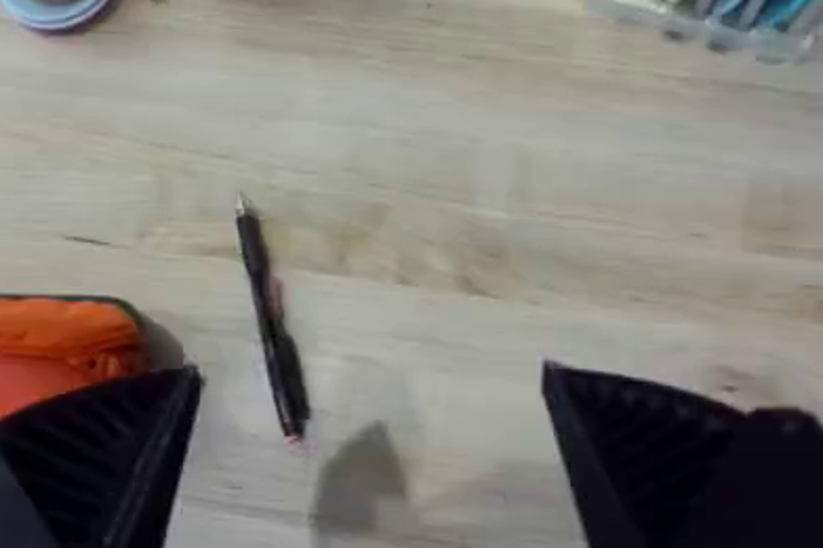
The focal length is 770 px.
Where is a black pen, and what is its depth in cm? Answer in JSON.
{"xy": [278, 346], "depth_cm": 41.7}
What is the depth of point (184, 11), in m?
0.48
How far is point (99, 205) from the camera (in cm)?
45.4
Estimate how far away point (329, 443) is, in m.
0.41
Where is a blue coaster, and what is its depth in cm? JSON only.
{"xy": [45, 17], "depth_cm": 47.3}
